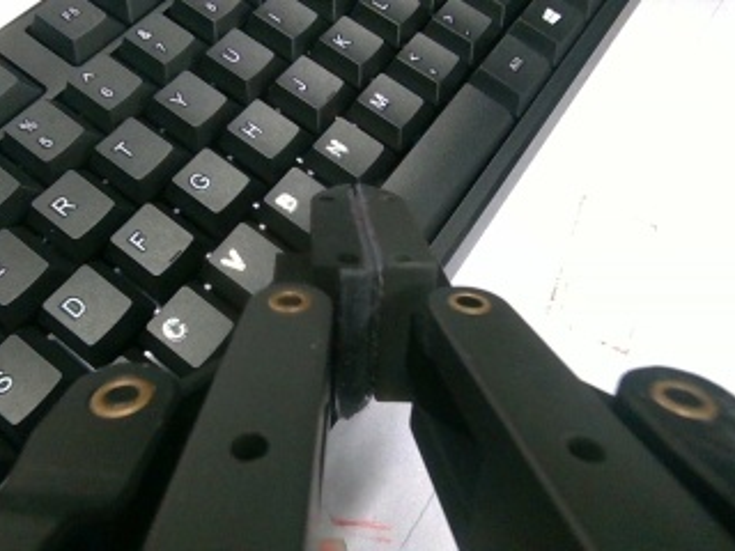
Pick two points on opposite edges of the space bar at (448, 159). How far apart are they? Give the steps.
Real size: about 1.7 cm
Edges: (420, 138), (474, 178)
Size in pixels = sqrt((474 - 420)^2 + (178 - 138)^2) = 67 px
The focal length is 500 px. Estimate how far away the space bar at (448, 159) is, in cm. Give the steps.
Distance = focal length * real size / size in pixels = 500 * 1.7 / 67 = 12.7 cm
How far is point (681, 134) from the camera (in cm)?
15.7
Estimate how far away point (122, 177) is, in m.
0.11
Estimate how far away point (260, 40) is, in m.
0.13
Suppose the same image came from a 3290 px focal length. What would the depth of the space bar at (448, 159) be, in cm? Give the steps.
Distance = focal length * real size / size in pixels = 3290 * 1.7 / 67 = 83.5 cm
